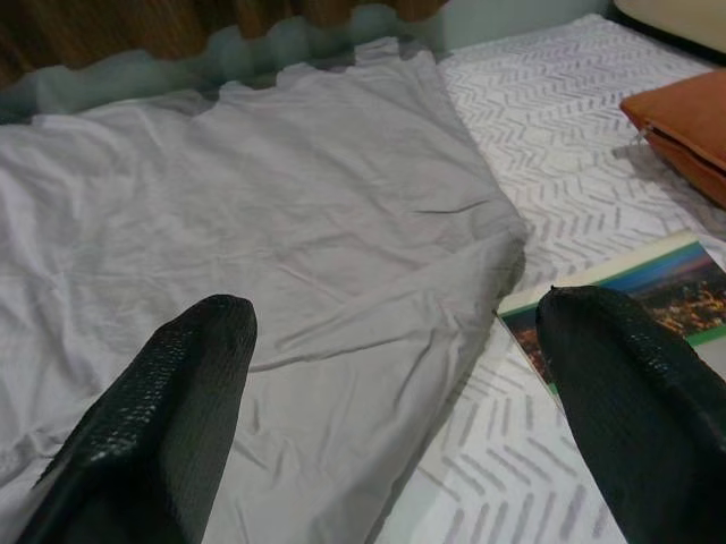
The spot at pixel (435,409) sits 12.7 in from the camera.
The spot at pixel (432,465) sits 12.6 in from the camera.
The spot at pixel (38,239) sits 22.9 in from the camera.
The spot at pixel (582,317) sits 3.2 in from the camera.
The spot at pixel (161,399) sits 2.4 in from the camera.
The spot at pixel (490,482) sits 12.1 in from the camera.
